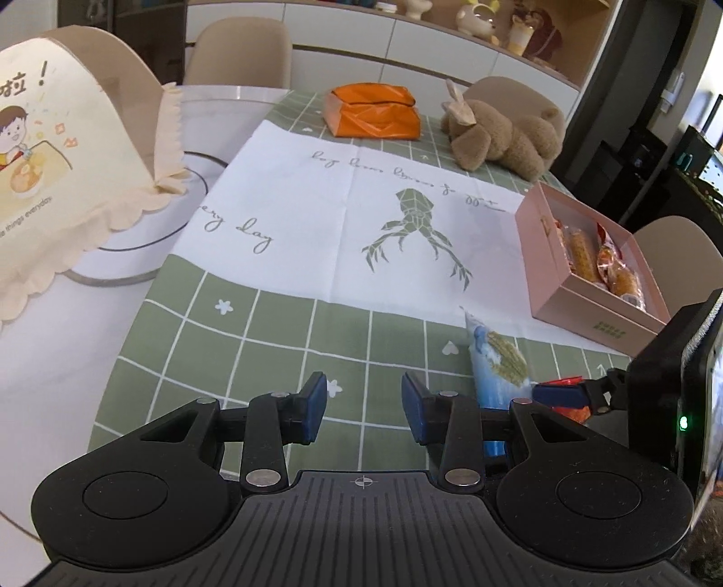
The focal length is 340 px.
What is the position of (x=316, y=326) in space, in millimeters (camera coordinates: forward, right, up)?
(262, -35, -21)

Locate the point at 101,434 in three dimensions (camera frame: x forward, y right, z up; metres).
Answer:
(0.155, -0.165, -0.086)

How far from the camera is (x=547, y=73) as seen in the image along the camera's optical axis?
3.288ft

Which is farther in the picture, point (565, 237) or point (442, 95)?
point (442, 95)

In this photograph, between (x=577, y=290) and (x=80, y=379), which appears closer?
(x=80, y=379)

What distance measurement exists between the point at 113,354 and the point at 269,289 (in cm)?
14.2

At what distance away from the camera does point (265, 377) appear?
22.6 centimetres

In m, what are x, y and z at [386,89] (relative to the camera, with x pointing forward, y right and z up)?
(0.468, 0.039, 0.335)

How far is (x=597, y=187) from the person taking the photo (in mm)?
1808

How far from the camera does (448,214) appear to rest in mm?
404

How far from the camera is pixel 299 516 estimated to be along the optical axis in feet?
0.16

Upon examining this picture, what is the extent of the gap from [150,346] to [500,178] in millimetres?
553

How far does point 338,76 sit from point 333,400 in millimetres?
1280

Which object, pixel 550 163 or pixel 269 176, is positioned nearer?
pixel 269 176

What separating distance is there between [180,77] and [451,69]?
3.557ft

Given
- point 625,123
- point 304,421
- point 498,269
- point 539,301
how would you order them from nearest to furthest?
point 304,421 < point 539,301 < point 498,269 < point 625,123

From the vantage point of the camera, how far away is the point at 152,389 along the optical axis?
0.19 metres

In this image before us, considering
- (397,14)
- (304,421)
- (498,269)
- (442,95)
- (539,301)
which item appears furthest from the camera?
(442,95)

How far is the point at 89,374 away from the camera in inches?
7.50

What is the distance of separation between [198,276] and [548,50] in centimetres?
176.8

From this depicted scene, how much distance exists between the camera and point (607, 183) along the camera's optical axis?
5.581ft

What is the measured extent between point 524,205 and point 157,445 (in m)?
0.48

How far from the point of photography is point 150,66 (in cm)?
99.9
